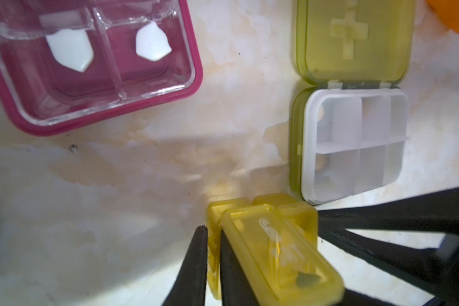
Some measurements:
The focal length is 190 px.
1. Along the gripper's pointing direction, how far is the fingertip plane from the maroon pillbox at (x=142, y=79) in cm?
1.7cm
2. Sideways move to line up with the white insert at (x=354, y=143), please.
(A) 9.1cm left (B) 9.1cm right
B
3. Sighting down the gripper, is the maroon pillbox at (x=142, y=79) within 5cm of that line?
(A) No (B) Yes
A
4. Advance the TCP 10cm along its approach direction: would it remain short of the white insert at (x=354, y=143)?
(A) Yes (B) No
B
